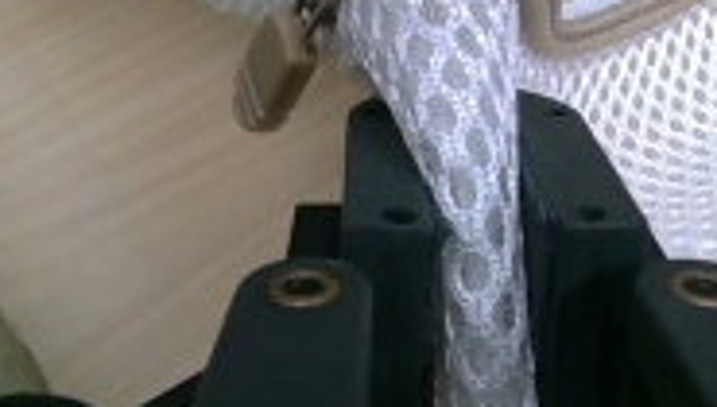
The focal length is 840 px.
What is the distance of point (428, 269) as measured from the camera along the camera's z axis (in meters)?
0.09

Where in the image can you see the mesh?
[463,281]

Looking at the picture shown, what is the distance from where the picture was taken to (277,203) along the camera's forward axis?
0.26 metres

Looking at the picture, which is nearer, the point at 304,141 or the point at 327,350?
the point at 327,350

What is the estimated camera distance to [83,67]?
0.27 metres

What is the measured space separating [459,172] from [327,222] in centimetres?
1.7

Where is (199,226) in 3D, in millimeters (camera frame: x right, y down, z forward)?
(-47, 7, 257)

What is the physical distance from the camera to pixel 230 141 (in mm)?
269

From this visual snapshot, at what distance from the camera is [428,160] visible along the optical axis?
9.7 cm

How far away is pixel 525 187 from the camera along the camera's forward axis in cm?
9.4

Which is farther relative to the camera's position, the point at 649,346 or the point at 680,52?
the point at 680,52

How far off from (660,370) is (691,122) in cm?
11.1

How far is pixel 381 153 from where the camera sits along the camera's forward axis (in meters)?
0.10

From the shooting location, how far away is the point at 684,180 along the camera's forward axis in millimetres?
166

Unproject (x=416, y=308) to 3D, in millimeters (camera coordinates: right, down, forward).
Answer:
(6, 10, 85)

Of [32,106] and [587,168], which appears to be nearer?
[587,168]

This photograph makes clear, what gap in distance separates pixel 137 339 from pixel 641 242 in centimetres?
18.7

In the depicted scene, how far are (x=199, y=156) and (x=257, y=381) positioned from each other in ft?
0.68
